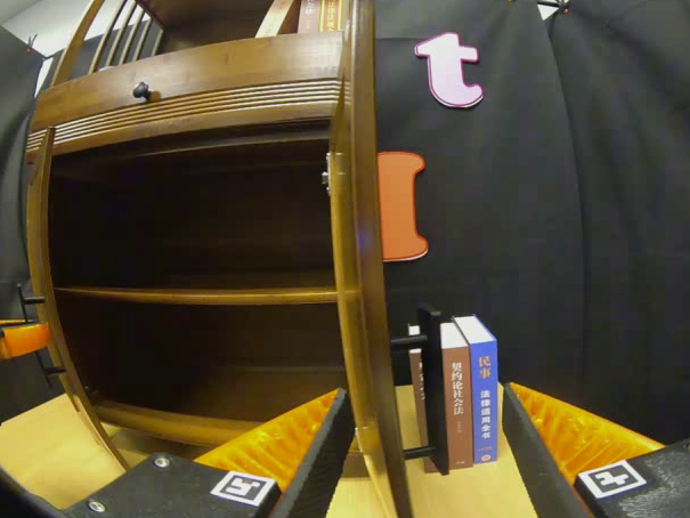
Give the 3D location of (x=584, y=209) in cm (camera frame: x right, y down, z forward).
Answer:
(71.8, -15.7, 92.3)

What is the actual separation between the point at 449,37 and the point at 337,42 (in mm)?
785

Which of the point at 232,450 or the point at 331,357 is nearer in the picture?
the point at 232,450

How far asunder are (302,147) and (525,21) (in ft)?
3.59

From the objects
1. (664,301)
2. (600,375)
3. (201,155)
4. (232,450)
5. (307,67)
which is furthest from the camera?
(600,375)

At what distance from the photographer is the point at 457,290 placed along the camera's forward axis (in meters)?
0.99

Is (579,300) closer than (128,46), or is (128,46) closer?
(128,46)

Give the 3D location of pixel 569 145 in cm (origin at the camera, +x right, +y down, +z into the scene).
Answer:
(67.8, -38.6, 91.0)

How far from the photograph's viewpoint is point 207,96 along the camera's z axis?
42.9 cm

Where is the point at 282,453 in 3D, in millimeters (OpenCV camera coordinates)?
(-24, 73, 105)

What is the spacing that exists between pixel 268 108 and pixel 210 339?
0.71 metres

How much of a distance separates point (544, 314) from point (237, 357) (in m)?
0.87

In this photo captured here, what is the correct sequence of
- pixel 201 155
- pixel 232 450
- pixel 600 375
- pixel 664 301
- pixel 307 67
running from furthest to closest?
1. pixel 600 375
2. pixel 664 301
3. pixel 201 155
4. pixel 307 67
5. pixel 232 450

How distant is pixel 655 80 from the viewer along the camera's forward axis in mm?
557

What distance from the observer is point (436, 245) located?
99.0cm

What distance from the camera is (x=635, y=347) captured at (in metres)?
0.73

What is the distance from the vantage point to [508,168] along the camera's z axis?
94.8 centimetres

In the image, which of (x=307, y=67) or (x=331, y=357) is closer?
(x=307, y=67)

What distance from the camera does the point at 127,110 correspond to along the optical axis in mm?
435

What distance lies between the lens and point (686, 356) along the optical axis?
556 millimetres

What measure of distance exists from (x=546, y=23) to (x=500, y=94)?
1.513 ft

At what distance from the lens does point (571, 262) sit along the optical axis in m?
0.94

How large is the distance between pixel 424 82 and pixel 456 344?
87.8 centimetres
